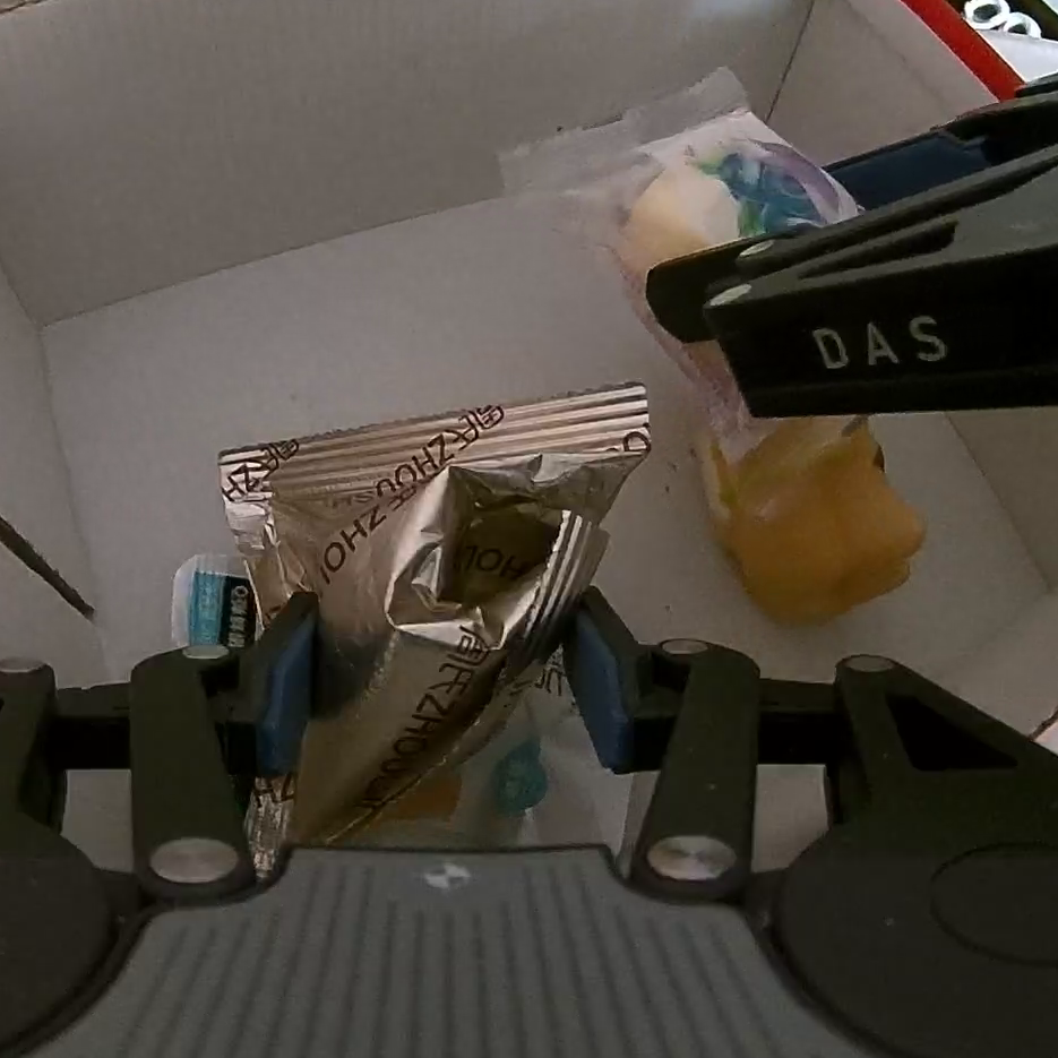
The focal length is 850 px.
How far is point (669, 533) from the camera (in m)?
0.226
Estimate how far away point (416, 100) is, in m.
0.236
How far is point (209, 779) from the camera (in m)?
0.072
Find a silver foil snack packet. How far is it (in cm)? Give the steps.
Pixel: (443, 540)
Opposite edges: (429, 416), (484, 740)
Apparent size = √((484 - 429)² + (740 - 416)²) = 329 px
Real size ≈ 5.6 cm
Depth = focal length · real size / apparent size = 850 · 5.6 / 329 = 14.5 cm
